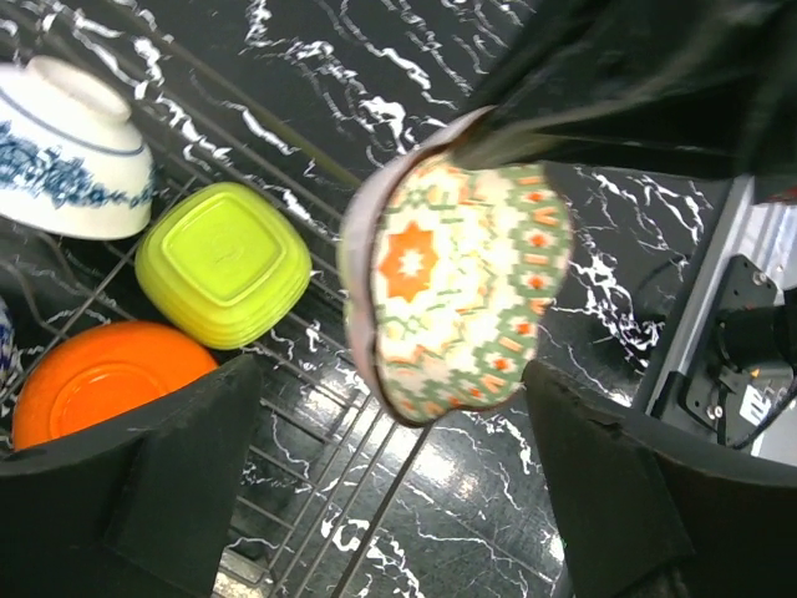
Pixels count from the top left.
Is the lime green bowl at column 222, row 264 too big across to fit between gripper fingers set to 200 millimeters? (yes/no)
No
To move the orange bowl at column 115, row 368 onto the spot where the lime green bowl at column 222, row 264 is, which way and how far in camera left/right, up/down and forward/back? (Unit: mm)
47 millimeters to the right, 58 millimeters up, 32 millimeters forward
